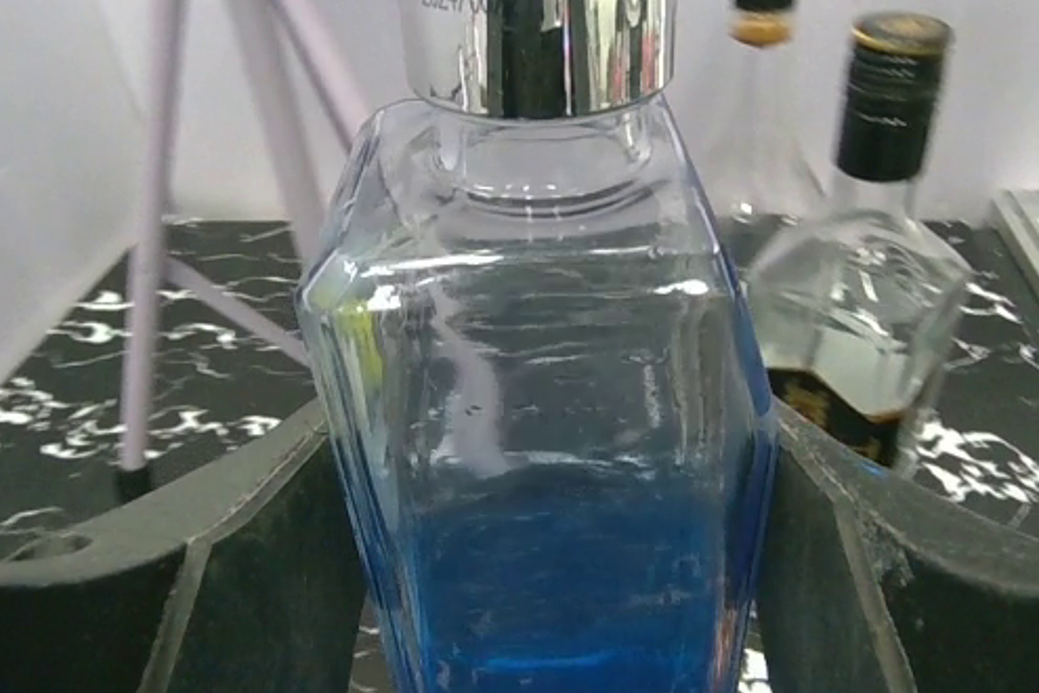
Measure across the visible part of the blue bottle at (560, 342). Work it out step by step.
Real size ≈ 5.1 cm
Endpoints: (320, 389), (745, 307)
Apparent size = √((745 - 320)² + (389 - 307)²) = 433 px
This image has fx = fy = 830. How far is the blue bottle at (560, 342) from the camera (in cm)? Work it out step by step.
Distance from the camera = focal length · real size / apparent size = 830 · 5.1 / 433 = 9.8 cm
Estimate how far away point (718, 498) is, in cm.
10.2
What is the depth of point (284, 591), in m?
0.094
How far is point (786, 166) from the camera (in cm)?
40.5
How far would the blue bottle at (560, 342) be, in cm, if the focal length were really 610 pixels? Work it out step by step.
Distance from the camera = focal length · real size / apparent size = 610 · 5.1 / 433 = 7.2 cm
